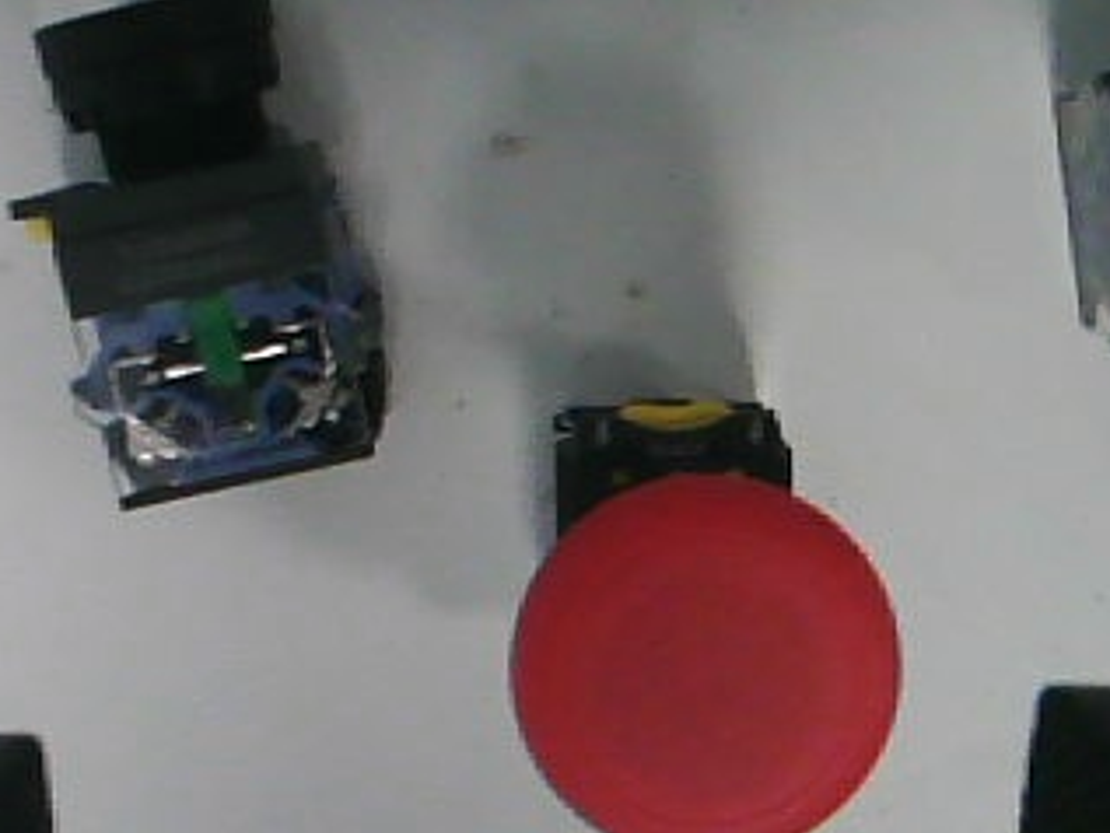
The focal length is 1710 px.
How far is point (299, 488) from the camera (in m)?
0.237
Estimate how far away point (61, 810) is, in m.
0.239
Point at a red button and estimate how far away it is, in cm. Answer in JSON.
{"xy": [705, 635], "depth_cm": 16.5}
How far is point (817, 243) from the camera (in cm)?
23.5
